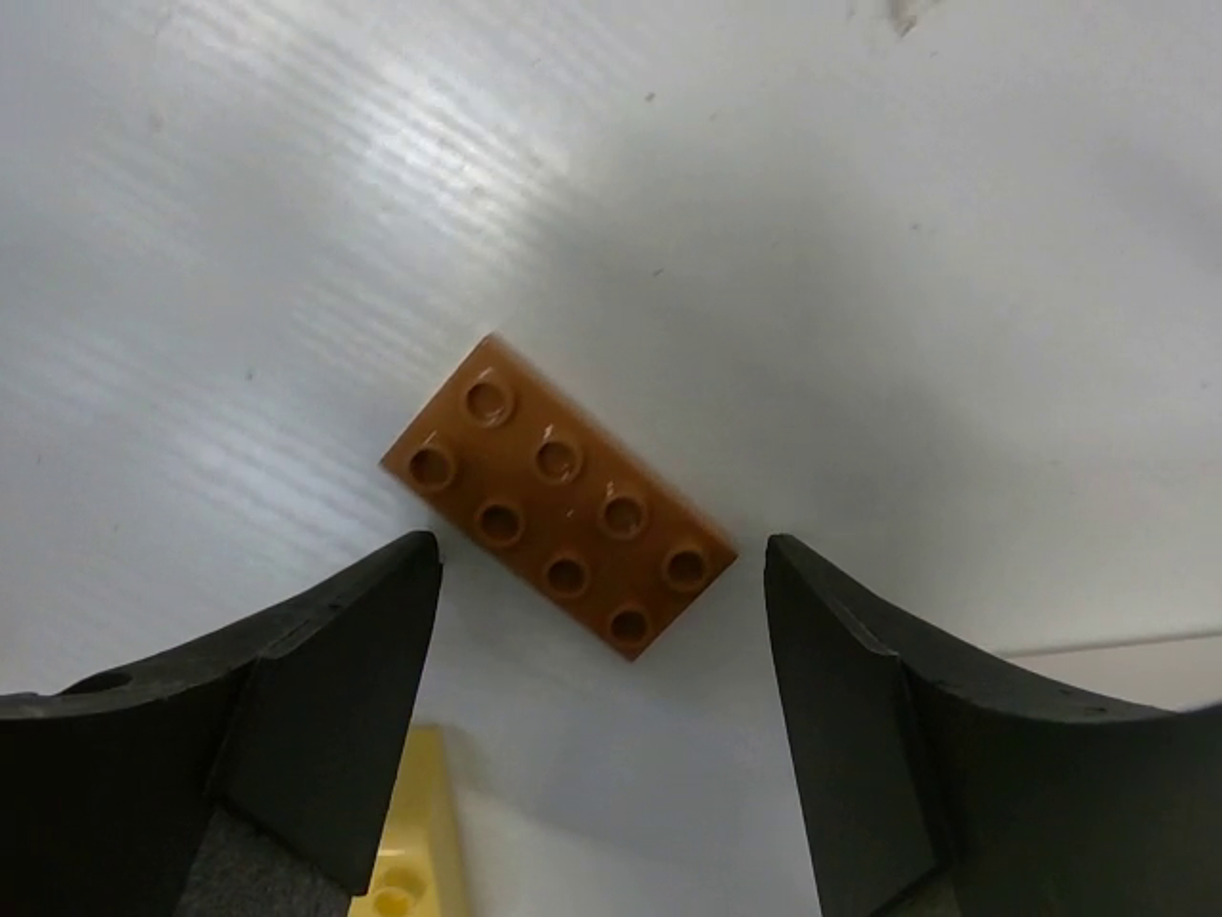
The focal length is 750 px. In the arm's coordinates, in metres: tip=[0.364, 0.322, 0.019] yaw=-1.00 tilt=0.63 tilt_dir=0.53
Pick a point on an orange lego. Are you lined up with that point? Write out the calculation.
Orange lego: pixel (503, 453)
Spot straight below the gripper: (598, 549)
Offset right in the image ≈ -0.018 m
Offset up in the image ≈ 0.021 m
Image right, in the arm's axes = (cos(yaw), sin(yaw)) = (cos(-1.00), sin(-1.00)) = (0.540, -0.841)
Image up, in the arm's axes = (-sin(yaw), cos(yaw)) = (0.841, 0.540)
Move = offset right × image right + offset up × image up = -0.018 × (0.540, -0.841) + 0.021 × (0.841, 0.540) = (0.008, 0.026) m
New position = tip + move = (0.364, 0.322) + (0.008, 0.026) = (0.372, 0.348) m
Length of the move = √(0.008² + 0.026²) = 0.027 m
Lined up (within 0.02 m)? 0.027 ≥ 0.02, so no
